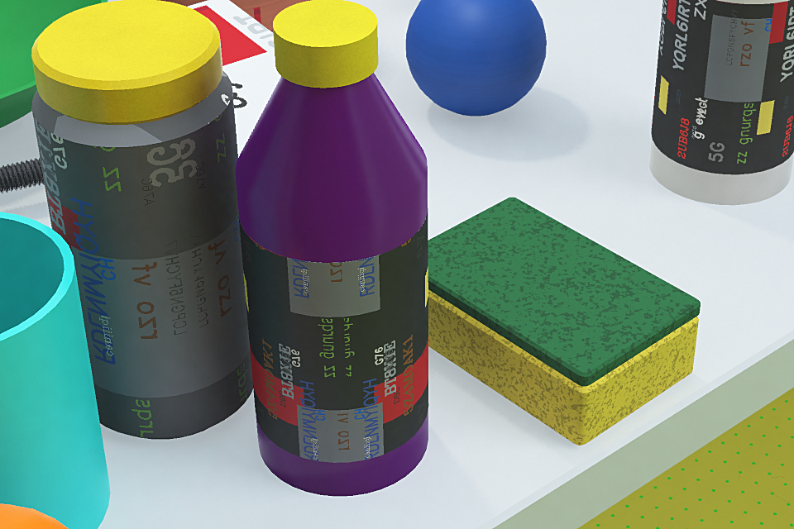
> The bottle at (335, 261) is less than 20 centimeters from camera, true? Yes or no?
No
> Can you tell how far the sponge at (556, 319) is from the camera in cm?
About 55.2 centimeters
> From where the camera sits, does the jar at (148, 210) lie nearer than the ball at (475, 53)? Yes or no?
Yes
